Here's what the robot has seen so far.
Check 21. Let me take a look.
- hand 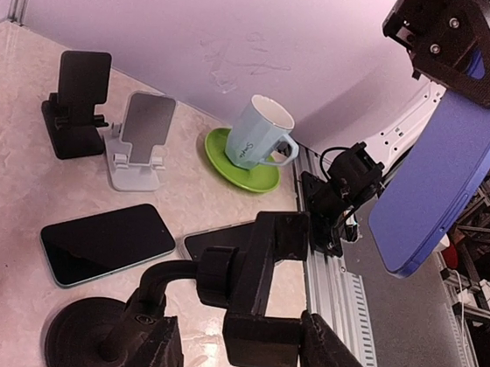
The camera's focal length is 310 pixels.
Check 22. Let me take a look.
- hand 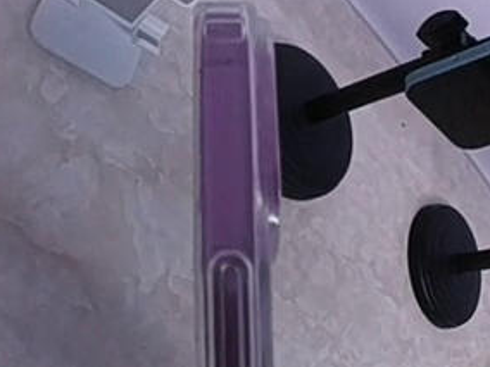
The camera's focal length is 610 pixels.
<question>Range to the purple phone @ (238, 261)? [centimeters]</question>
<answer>7 centimeters</answer>
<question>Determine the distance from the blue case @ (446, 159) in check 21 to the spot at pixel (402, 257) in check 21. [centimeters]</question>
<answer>5 centimeters</answer>
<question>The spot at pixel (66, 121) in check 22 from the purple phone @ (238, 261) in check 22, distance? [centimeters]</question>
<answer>26 centimeters</answer>
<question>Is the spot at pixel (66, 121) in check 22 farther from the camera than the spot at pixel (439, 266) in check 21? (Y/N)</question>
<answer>N</answer>
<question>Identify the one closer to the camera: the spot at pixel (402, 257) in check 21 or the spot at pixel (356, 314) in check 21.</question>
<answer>the spot at pixel (402, 257) in check 21</answer>
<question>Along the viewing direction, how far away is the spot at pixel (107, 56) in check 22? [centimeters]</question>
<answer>33 centimeters</answer>
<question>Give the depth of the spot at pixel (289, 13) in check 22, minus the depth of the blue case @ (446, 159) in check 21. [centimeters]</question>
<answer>34 centimeters</answer>
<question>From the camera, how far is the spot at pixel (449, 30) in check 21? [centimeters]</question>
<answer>13 centimeters</answer>
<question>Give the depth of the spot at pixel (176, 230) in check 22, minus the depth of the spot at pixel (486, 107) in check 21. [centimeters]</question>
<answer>23 centimeters</answer>
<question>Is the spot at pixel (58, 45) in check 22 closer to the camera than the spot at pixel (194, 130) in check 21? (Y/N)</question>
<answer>Y</answer>
